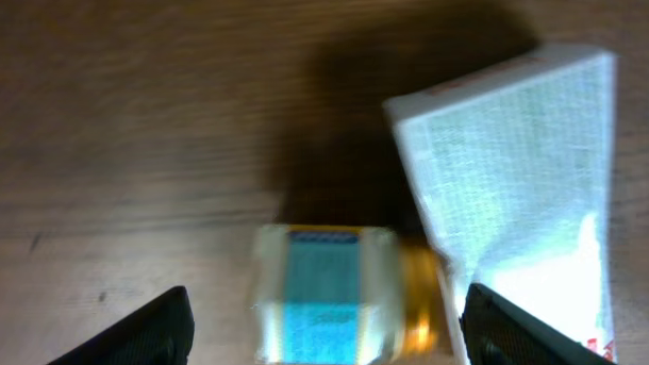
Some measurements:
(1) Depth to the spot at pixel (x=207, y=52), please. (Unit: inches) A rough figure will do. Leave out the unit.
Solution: 4
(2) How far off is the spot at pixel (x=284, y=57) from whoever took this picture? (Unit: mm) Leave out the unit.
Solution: 105
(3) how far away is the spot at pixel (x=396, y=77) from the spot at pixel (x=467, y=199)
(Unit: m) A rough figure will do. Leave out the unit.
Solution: 0.04
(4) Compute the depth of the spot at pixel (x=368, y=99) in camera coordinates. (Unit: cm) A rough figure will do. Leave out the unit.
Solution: 11
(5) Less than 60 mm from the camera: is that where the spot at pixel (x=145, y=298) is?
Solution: No
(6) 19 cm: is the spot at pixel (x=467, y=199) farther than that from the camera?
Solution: No
